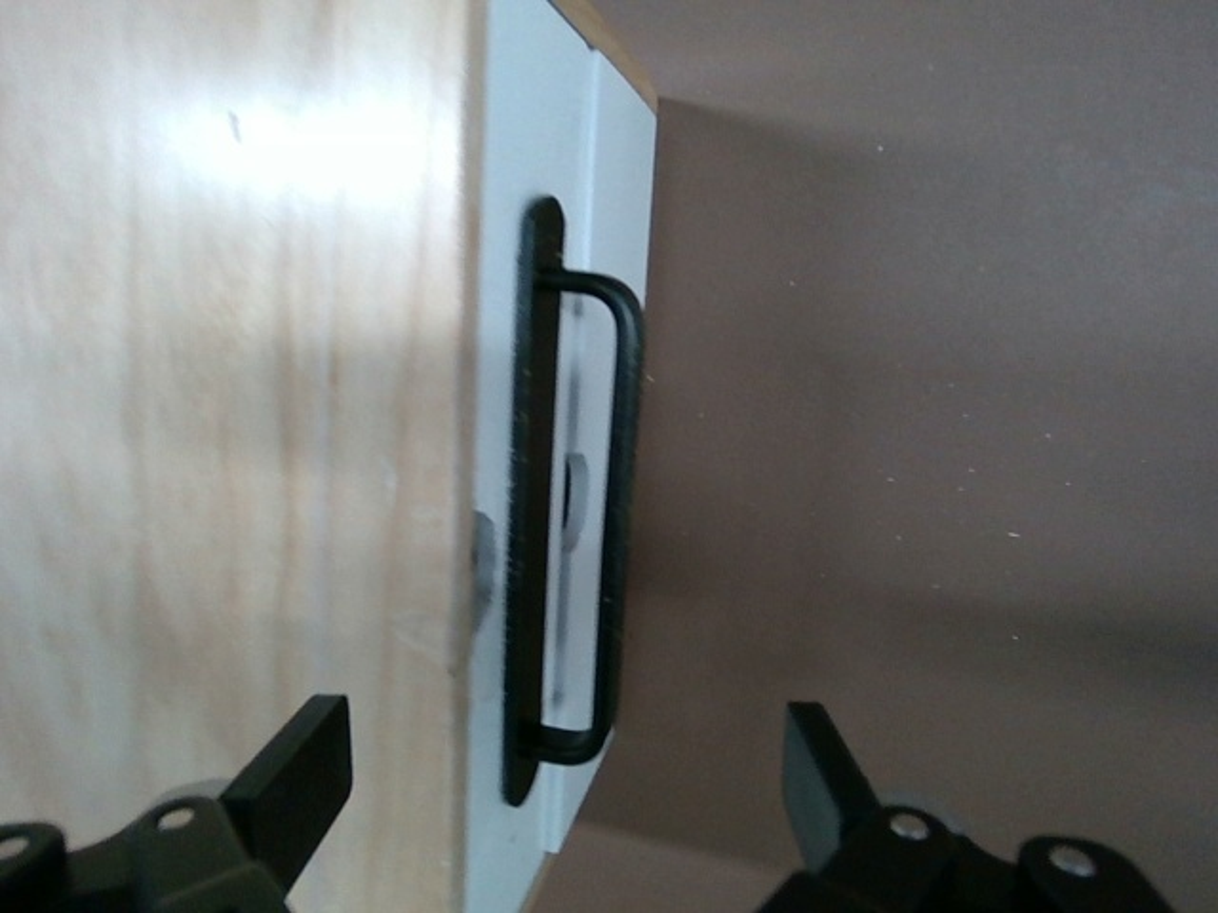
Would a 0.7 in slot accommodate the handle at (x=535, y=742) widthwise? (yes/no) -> no
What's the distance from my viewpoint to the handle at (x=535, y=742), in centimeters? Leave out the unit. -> 24.3
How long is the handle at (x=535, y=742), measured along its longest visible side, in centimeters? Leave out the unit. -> 15.8
